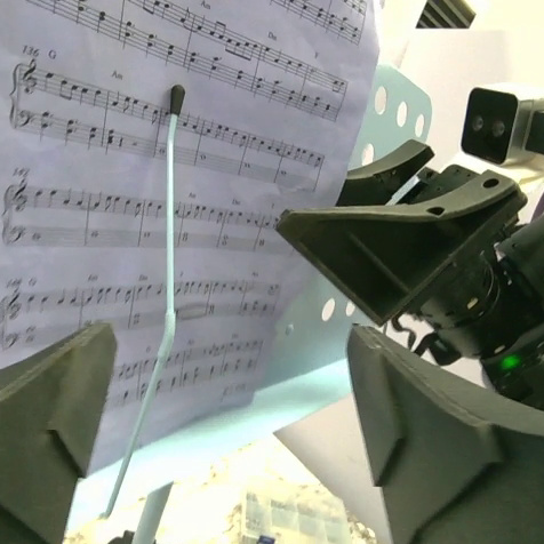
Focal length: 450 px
If the next step is backing off from the pale blue stand leg at (157, 502), which way, right or left in the camera image, should the gripper head?
right

If the gripper needs to retreat from the pale blue stand leg at (157, 502), does it go right or left from the camera's viewpoint?
right

